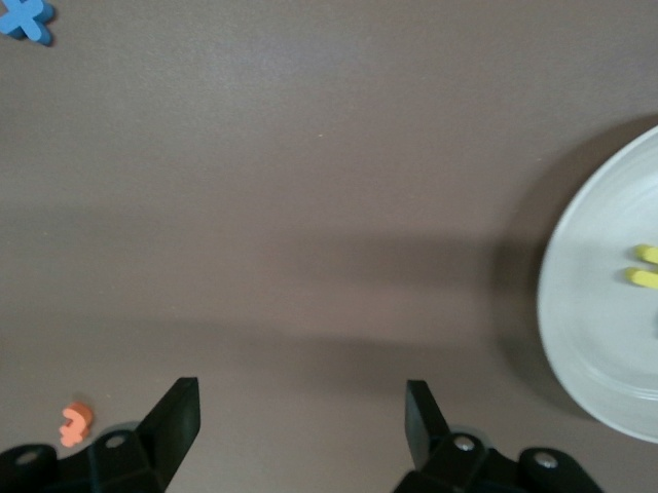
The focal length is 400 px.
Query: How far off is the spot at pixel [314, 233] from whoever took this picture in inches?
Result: 9.6
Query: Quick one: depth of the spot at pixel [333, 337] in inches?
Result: 10.2
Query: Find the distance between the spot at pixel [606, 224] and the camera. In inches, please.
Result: 8.9
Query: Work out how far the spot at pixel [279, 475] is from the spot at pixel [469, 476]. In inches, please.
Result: 9.0
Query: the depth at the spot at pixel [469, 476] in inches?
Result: 3.8
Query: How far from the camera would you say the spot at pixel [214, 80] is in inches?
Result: 9.0
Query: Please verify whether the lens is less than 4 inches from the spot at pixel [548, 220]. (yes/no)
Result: no
